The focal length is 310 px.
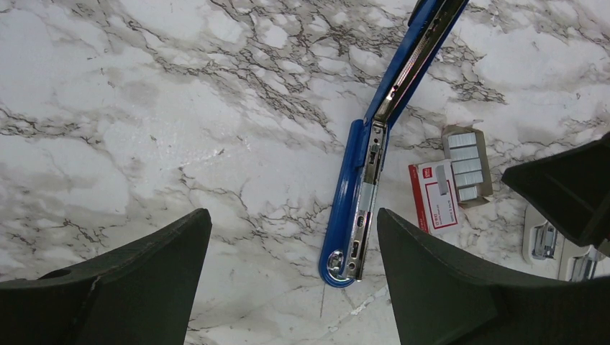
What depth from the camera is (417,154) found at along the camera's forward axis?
0.308m

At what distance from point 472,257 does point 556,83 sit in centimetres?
38.2

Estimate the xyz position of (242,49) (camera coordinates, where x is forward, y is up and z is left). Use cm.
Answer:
(27.6, 11.3, 5.8)

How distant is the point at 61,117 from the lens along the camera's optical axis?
241mm

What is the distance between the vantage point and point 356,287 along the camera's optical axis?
284 mm

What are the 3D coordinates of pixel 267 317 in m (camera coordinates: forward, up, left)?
(0.265, -0.121, 0.034)

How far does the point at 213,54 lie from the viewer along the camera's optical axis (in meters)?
0.270

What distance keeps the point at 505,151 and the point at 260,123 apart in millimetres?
261

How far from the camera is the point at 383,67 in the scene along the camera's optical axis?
306mm

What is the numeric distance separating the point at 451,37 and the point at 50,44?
0.367 metres

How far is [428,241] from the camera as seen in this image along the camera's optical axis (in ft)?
0.331

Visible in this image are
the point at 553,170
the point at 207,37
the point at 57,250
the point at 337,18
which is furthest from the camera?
the point at 337,18

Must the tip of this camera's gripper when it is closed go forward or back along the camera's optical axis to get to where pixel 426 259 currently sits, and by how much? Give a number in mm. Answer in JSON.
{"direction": "back", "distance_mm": 59}

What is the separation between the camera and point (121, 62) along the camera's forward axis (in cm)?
25.3

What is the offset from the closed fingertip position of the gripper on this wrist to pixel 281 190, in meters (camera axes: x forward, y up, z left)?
(0.126, 0.006, 0.016)

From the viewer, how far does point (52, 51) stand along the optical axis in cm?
24.2

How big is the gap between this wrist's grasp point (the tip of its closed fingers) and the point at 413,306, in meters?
0.068

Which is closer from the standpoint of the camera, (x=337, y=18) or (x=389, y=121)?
(x=389, y=121)

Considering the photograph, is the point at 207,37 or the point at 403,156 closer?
the point at 207,37

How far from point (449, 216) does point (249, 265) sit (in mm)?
188

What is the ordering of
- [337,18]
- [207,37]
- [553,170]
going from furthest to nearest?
1. [337,18]
2. [207,37]
3. [553,170]

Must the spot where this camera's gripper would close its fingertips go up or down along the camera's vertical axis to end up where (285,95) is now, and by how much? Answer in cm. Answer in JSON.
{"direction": "up", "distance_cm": 9.1}

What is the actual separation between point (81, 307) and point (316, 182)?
0.227 m

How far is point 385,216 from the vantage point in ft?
0.445

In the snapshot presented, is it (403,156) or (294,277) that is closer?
(294,277)

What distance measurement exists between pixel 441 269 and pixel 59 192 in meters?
0.275

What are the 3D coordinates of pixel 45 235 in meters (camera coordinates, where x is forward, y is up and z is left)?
(0.233, -0.045, 0.198)
